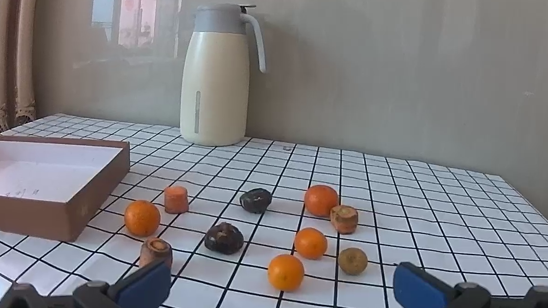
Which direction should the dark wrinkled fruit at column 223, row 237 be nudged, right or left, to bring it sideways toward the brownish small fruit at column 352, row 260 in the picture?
right
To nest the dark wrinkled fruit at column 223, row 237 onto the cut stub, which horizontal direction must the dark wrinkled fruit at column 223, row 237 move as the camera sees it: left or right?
right
